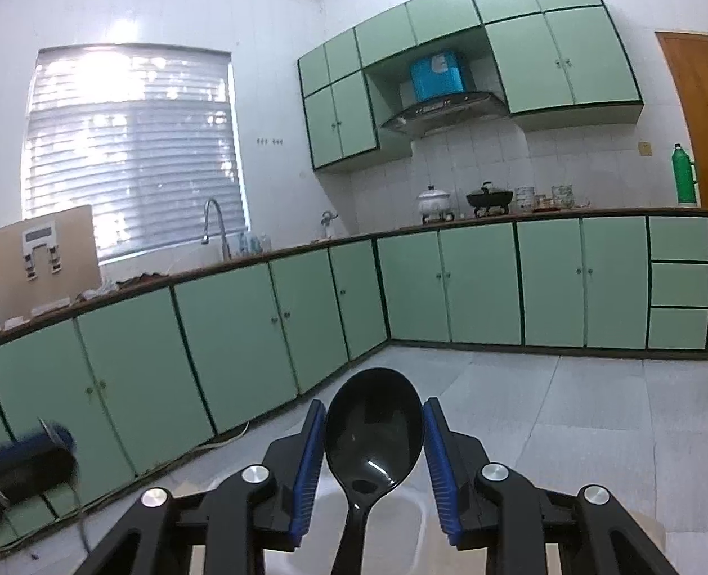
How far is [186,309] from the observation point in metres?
1.32

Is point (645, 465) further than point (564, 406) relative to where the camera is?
No

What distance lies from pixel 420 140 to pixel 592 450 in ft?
7.80

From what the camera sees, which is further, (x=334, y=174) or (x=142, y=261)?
(x=334, y=174)

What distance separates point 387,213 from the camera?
2842mm

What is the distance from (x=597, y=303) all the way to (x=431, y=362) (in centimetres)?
101.4

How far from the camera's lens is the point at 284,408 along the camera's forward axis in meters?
1.70

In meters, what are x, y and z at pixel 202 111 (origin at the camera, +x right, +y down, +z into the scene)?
(-1.004, -1.174, 1.913)

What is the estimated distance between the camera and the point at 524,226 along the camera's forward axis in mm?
1649

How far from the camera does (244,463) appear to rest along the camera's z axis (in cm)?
123.8

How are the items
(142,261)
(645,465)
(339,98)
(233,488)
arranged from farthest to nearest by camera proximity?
(339,98)
(142,261)
(645,465)
(233,488)

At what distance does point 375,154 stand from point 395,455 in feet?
8.34

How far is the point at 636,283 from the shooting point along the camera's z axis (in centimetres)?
129.6

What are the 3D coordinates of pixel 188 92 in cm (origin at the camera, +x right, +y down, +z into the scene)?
(-109.4, -129.9, 182.0)

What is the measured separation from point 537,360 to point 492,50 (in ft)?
6.01

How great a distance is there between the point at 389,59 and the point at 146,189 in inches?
69.21

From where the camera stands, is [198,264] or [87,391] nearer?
[87,391]

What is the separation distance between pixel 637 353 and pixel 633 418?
0.61m

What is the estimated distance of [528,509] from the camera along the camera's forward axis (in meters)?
0.06

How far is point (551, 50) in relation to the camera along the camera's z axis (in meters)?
1.34

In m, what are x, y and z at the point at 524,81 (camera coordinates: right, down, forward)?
(0.915, -1.178, 1.510)

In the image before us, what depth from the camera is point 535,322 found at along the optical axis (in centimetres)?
171.9

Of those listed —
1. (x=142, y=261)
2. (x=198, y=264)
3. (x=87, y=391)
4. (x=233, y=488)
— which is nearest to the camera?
(x=233, y=488)
